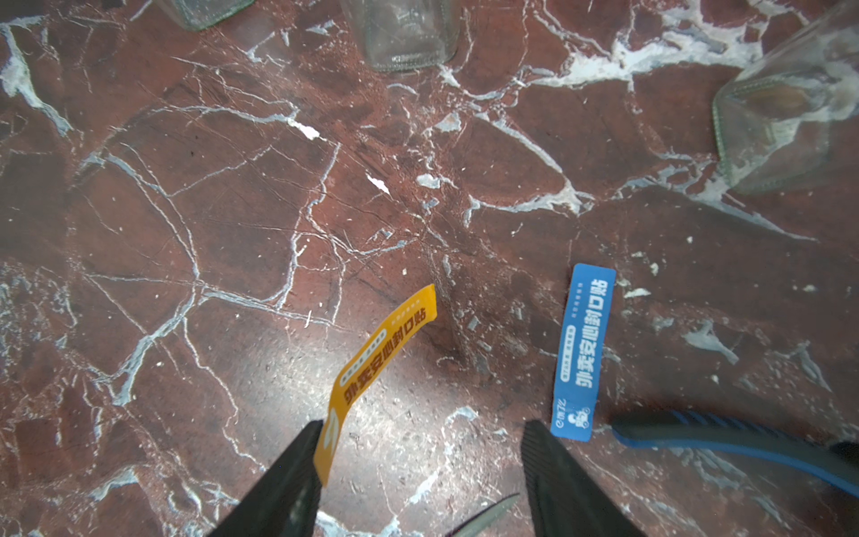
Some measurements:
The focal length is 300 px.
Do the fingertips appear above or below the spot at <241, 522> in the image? Above
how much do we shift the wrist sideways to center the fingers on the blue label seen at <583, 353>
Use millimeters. Right by 80 millimeters
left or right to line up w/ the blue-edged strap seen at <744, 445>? Right
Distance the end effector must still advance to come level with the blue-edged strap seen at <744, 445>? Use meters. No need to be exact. 0.02 meters
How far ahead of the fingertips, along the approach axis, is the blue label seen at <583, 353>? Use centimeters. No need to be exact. 6 centimeters
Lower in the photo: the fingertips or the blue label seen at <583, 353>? The fingertips
